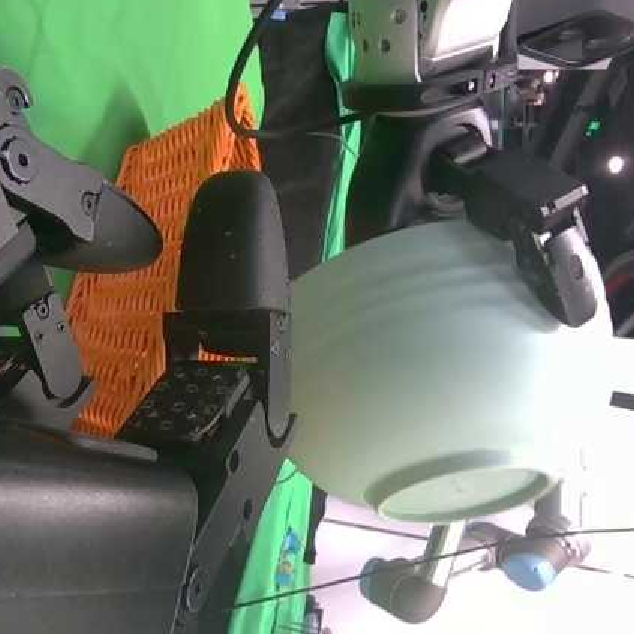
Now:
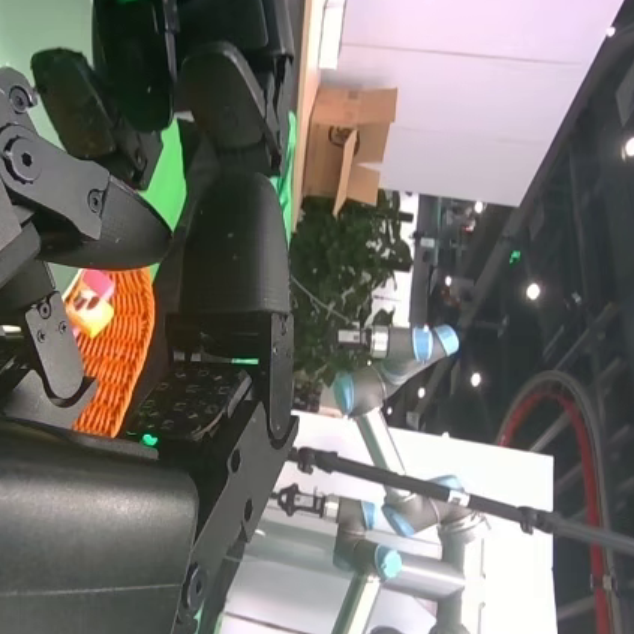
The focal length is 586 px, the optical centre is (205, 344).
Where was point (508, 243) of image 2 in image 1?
[585, 114]
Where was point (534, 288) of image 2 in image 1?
[616, 161]
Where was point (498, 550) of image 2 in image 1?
[598, 442]
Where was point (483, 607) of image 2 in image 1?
[584, 497]
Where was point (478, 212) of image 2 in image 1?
[548, 82]
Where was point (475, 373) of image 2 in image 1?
hidden
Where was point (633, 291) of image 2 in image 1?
out of view
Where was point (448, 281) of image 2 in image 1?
hidden
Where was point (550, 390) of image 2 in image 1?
out of view
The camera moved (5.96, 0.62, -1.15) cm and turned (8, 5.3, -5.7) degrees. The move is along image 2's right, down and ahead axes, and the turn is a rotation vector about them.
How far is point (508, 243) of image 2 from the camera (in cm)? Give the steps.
Same point in image 1: (585, 114)
Lens distortion: small
With the camera's turn undone = (585, 114) rotated by (-8, -5.3, 5.7) degrees = (515, 246)
Disparity in x = 515 - 508 = 7 px, too small to triangulate
Depth ≈ 500.3 cm
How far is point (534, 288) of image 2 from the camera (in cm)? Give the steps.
Same point in image 1: (616, 161)
Lens distortion: small
With the camera's turn undone = (616, 161) rotated by (-8, -5.3, 5.7) degrees = (541, 290)
Disparity in x = 541 - 534 = 7 px, too small to triangulate
Depth ≈ 476.4 cm
